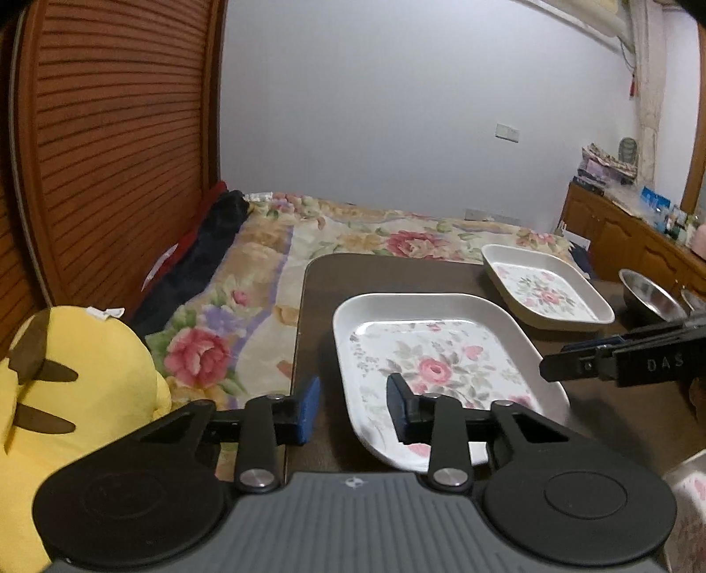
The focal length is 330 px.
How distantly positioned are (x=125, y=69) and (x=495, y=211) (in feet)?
7.052

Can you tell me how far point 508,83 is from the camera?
59.80 inches

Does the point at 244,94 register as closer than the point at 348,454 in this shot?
No

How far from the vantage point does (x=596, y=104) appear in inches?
58.85

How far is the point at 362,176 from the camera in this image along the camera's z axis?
1891mm

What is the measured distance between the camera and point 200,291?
621 mm

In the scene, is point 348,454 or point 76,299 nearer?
point 348,454

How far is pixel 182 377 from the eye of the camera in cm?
45.0

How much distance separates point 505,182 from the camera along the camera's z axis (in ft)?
6.221

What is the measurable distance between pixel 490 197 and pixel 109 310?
213.7 centimetres

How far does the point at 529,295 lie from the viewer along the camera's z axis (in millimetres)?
327

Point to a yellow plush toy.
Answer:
(66, 396)

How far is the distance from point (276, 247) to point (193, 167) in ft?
1.208

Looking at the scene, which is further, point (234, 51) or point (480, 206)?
point (480, 206)

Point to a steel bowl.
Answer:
(651, 295)

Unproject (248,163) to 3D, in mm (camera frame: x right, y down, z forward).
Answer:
(-666, -876, 1815)

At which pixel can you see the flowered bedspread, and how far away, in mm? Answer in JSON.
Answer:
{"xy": [247, 282], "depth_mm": 709}

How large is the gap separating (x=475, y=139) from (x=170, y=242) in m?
1.792

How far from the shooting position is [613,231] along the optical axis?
1464mm

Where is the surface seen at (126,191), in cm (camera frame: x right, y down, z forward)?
(-46.7, -23.3, 51.8)
